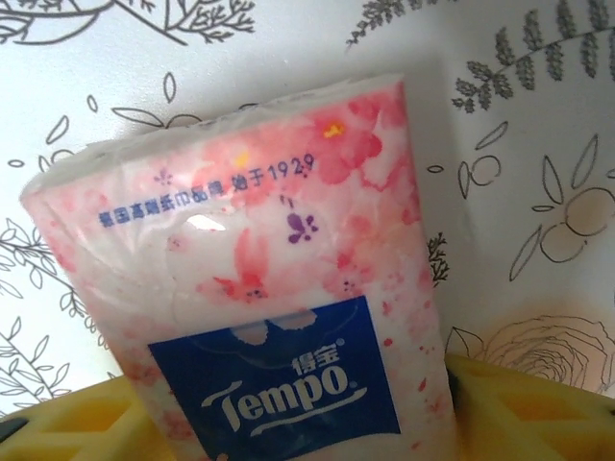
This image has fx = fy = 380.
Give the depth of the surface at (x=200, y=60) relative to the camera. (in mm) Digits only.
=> 66
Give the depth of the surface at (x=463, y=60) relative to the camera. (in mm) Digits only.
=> 66
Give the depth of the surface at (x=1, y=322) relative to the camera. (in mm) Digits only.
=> 89
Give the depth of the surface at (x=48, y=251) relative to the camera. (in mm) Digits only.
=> 81
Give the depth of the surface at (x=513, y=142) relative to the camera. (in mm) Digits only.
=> 71
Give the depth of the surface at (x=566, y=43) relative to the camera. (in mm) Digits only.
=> 64
